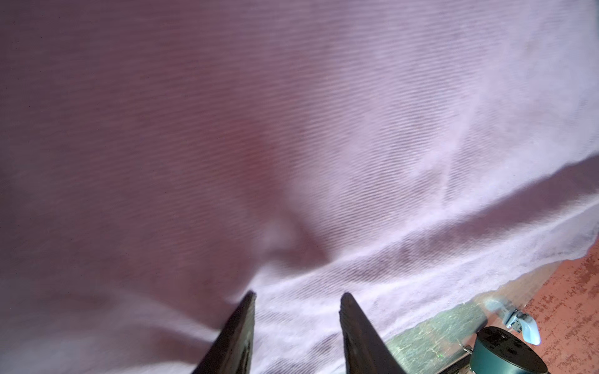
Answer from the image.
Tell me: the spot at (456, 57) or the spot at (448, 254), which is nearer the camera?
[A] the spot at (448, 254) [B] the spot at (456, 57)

[B]

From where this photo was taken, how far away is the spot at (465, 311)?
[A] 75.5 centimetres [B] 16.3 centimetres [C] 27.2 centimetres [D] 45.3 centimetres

[C]

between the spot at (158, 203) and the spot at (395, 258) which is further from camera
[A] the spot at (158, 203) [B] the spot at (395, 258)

[B]

